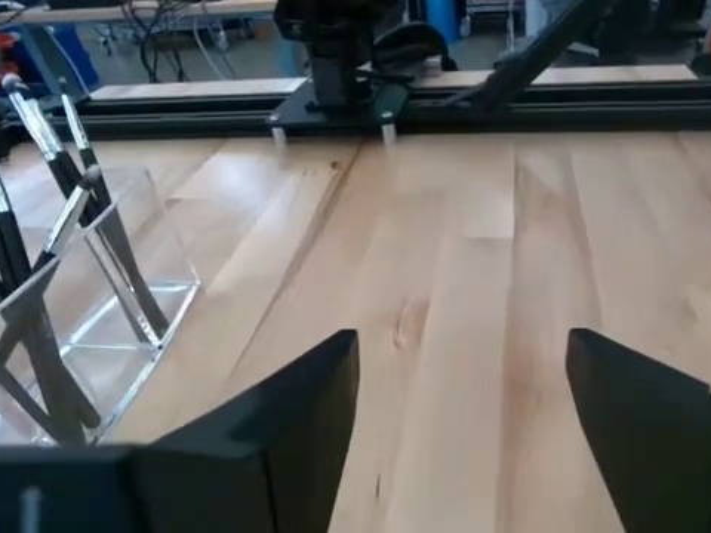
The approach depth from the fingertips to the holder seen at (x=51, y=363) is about 8.0cm.
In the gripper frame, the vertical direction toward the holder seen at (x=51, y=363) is down.
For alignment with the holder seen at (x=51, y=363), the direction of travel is left.
